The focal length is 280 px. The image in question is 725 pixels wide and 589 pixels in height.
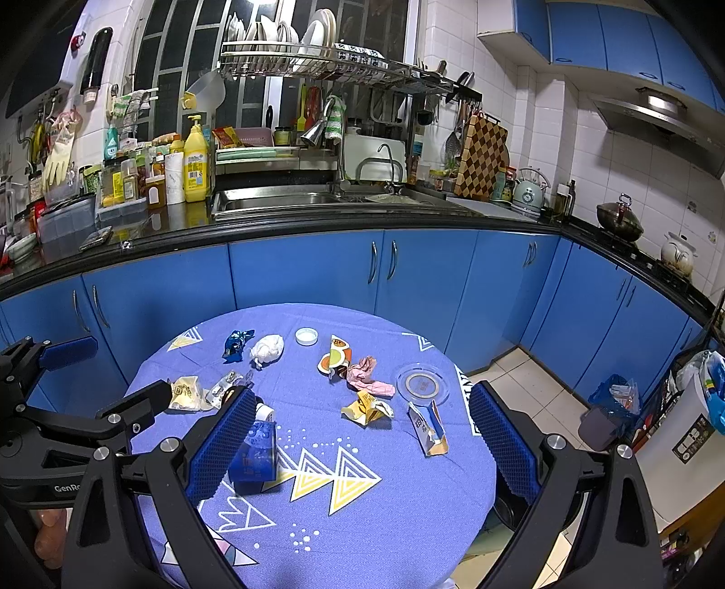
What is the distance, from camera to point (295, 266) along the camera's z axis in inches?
24.48

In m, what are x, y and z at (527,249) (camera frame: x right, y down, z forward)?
(0.696, -0.247, 1.009)

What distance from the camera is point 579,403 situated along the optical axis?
1132 mm

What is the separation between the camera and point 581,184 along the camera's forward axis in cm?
128.9

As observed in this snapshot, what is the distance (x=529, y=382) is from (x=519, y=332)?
29.3cm

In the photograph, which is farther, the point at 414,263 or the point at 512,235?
the point at 512,235

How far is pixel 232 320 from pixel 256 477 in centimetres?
36.8

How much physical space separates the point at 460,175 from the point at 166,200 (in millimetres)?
1221

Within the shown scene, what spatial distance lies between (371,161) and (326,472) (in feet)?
3.549

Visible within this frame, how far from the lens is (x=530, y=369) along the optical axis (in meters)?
1.380

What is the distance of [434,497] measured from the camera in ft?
0.887

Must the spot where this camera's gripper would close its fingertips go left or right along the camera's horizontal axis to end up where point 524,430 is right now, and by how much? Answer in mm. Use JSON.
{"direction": "right", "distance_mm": 54}

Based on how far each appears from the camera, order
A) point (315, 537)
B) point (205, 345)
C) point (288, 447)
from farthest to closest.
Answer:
point (205, 345), point (288, 447), point (315, 537)

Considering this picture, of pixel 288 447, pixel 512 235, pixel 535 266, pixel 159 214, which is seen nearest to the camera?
pixel 288 447

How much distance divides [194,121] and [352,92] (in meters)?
0.648

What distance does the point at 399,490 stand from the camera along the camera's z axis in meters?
0.279

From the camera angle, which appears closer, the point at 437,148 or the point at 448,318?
the point at 448,318

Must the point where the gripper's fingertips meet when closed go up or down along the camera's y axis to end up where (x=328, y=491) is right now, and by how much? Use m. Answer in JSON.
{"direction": "down", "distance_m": 0.175}

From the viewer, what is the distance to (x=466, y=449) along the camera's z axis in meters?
0.332

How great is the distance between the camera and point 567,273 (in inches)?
45.33

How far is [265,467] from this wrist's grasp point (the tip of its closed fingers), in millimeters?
192

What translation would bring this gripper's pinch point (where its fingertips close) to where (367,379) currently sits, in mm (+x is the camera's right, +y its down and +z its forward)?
(7, 74, 294)

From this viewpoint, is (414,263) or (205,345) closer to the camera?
(205,345)

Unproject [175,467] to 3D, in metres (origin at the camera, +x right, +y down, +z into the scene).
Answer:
(-0.057, 0.048, 0.060)

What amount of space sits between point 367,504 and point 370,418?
124 mm

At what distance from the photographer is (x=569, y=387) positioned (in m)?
1.200

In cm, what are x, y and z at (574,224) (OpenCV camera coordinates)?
(143.2, -56.3, 141.1)
